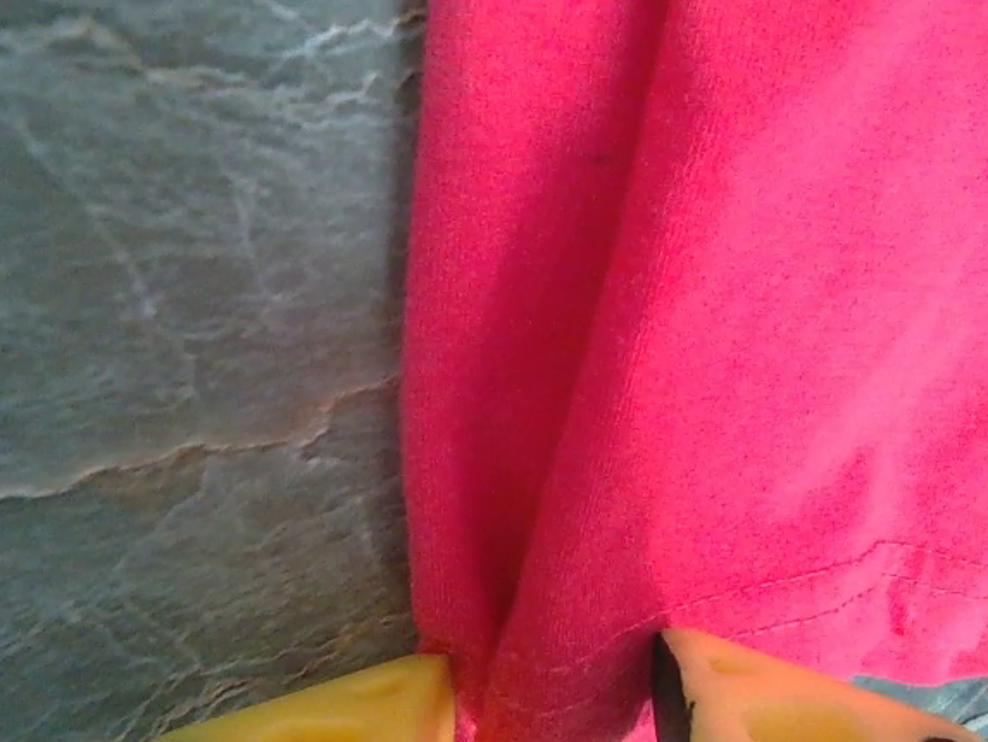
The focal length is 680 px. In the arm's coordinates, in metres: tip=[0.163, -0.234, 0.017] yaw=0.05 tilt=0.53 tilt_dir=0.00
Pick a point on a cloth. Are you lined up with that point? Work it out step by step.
Cloth: at (752, 375)
Where the gripper would land: (551, 666)
Error right in the image: about 0.029 m
Error up in the image: about 0.039 m
Image right, in the arm's axes = (cos(yaw), sin(yaw)) = (cos(0.05), sin(0.05)) = (0.999, 0.050)
Image up, in the arm's axes = (-sin(yaw), cos(yaw)) = (-0.050, 0.999)
Move = error right * image right + error up * image up = 0.029 * (0.999, 0.050) + 0.039 * (-0.050, 0.999) = (0.027, 0.040) m
Target = tip + move = (0.163, -0.234) + (0.027, 0.040) = (0.190, -0.194) m
Distance to move = sqrt(0.027^2 + 0.040^2) = 0.048 m
Lined up (within 0.02 m)? 0.048 >= 0.02, so no
